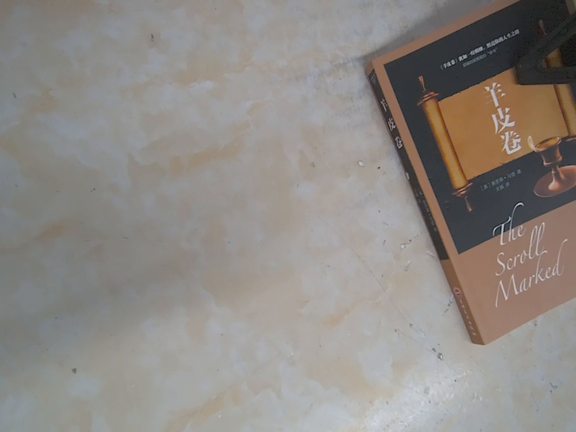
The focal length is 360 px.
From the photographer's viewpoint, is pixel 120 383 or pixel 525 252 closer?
pixel 120 383

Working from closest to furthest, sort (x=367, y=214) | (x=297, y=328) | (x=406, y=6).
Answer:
(x=297, y=328)
(x=367, y=214)
(x=406, y=6)

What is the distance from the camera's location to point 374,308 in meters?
0.239

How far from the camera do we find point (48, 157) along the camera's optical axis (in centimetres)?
20.3

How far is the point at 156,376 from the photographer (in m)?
0.198

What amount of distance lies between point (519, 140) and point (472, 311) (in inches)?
4.67

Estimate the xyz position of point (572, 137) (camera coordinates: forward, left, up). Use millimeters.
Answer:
(264, -205, 53)

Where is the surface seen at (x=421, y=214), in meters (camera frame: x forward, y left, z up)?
(0.260, -0.096, 0.000)

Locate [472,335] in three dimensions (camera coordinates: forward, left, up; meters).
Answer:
(0.252, -0.131, -0.080)

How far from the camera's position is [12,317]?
185 millimetres

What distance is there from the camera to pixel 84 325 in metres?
0.193

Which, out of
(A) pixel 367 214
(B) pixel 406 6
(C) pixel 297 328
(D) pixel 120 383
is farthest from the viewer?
(B) pixel 406 6

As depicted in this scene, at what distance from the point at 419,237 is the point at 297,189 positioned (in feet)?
0.311

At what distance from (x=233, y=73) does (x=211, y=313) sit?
0.479 ft

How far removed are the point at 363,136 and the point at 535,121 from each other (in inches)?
4.85

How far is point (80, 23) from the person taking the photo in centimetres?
21.9

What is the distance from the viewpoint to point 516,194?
25.5cm

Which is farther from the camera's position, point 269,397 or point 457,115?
point 457,115

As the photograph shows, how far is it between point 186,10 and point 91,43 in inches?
2.45

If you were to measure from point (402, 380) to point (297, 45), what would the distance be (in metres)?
0.227

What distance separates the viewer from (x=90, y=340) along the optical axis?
0.631ft

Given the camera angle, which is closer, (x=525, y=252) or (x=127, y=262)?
(x=127, y=262)

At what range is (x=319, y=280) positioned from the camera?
232mm
